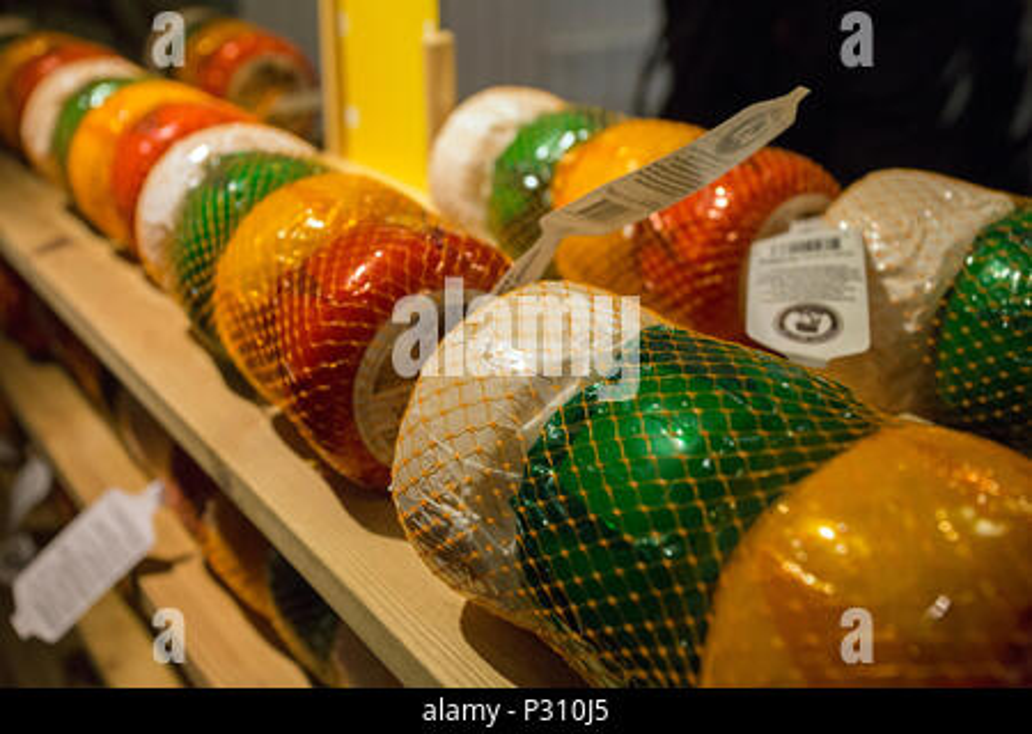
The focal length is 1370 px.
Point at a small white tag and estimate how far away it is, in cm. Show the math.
Position in the image: (657, 184)
Edges: (494, 290), (808, 92)
Apparent size = √((808 - 494)² + (290 - 92)²) = 371 px
Physical size ≈ 9.5 cm
Distance from the camera = focal length × physical size / apparent size = 1370 × 9.5 / 371 = 35.1 cm
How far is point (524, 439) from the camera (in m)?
0.328
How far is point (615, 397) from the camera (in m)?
0.321
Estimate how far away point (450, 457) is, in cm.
33.4
